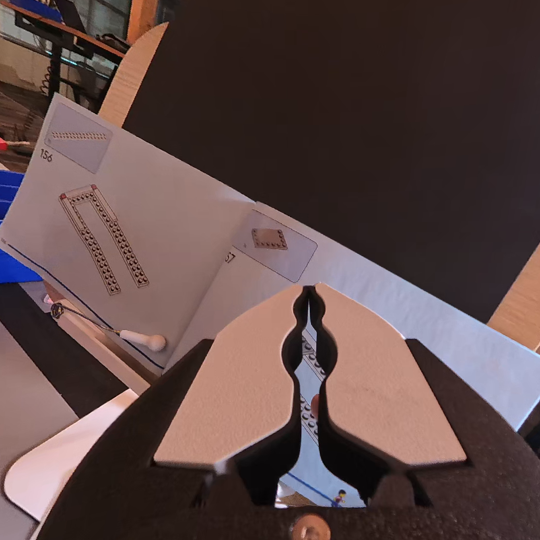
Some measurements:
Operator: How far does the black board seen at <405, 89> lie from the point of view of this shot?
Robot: About 7.2in from the camera.
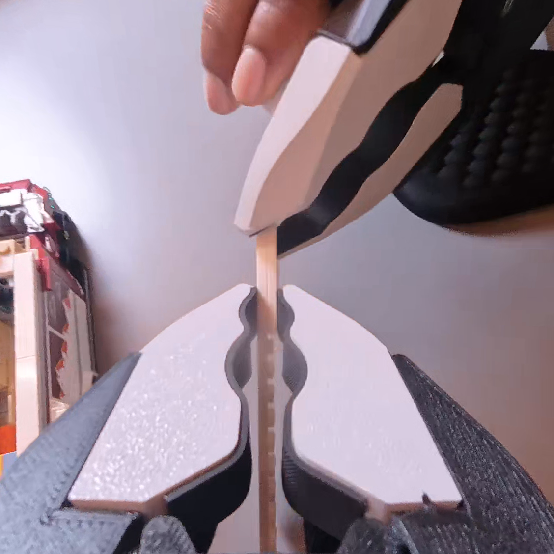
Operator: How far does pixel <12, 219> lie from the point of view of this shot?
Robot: About 8.1in from the camera.
